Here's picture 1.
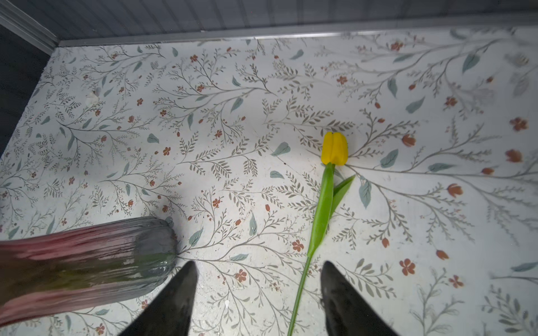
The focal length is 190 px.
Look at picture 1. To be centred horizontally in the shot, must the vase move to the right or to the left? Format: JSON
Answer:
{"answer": "right"}
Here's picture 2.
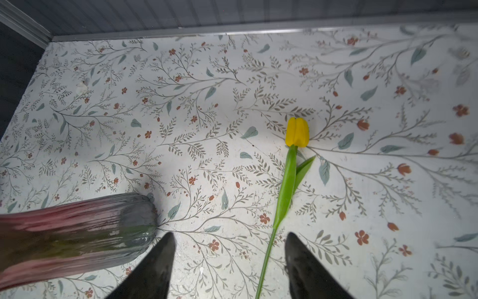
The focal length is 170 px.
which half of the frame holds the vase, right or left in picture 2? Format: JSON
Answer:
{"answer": "left"}
